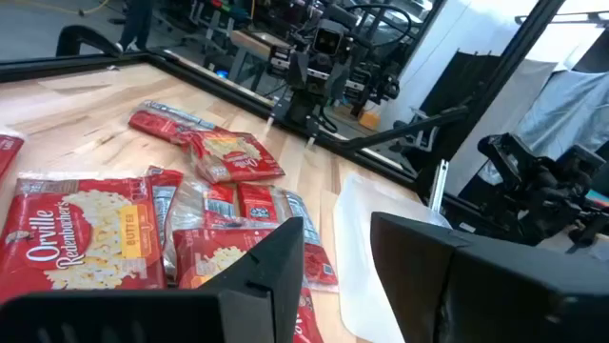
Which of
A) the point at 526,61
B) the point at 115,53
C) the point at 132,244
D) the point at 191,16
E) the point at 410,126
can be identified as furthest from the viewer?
the point at 191,16

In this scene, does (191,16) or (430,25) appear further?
(191,16)

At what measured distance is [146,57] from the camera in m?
0.707

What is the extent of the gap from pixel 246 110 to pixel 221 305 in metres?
0.743

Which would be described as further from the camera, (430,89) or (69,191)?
(430,89)

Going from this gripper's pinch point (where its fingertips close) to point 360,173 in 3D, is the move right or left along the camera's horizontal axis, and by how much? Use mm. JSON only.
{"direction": "right", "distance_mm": 116}

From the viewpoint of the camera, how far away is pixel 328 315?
0.325 metres

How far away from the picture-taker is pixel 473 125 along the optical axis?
28.89 inches

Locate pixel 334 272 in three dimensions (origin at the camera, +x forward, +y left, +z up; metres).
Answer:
(0.375, -0.033, -0.119)

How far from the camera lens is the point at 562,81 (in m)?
2.777

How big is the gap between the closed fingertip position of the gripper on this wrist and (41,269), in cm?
22.2

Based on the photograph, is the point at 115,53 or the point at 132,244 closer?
the point at 132,244

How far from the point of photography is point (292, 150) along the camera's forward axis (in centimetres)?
66.6

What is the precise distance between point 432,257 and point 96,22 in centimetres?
459.0

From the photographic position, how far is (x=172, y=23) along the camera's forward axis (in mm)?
4433

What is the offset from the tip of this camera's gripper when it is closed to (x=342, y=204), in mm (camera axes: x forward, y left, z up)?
(447, -53, -35)

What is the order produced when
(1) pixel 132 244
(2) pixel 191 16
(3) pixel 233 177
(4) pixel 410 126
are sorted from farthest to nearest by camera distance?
(2) pixel 191 16
(4) pixel 410 126
(3) pixel 233 177
(1) pixel 132 244

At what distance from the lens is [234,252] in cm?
28.0

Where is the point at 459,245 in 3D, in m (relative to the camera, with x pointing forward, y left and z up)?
(0.060, -0.030, -0.014)

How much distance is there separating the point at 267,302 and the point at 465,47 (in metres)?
4.473

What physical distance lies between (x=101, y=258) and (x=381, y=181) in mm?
626

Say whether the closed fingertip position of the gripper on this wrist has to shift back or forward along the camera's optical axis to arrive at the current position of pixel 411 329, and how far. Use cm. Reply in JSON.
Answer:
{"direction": "back", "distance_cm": 3.8}

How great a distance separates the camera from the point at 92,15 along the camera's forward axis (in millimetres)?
3685

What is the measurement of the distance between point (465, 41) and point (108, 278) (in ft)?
14.511

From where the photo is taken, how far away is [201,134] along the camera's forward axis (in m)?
0.465

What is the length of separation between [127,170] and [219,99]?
40.3 centimetres

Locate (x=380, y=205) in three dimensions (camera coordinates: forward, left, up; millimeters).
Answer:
(631, -149, -63)
